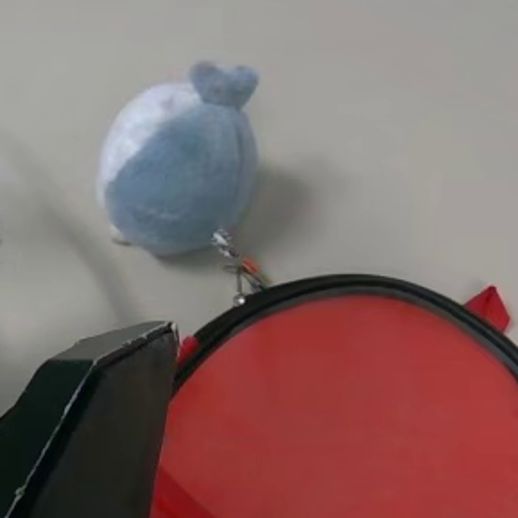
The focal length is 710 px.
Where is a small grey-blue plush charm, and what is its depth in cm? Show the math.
Location: (180, 153)
Edges: (177, 83), (177, 253)
Size in the image = 253 - 83 = 170 px
Actual size ≈ 7.5 cm
Depth = focal length · actual size / size in the image = 710 · 7.5 / 170 = 31.3 cm
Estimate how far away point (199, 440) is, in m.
0.28
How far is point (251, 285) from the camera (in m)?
0.33
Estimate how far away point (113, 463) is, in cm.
7.7
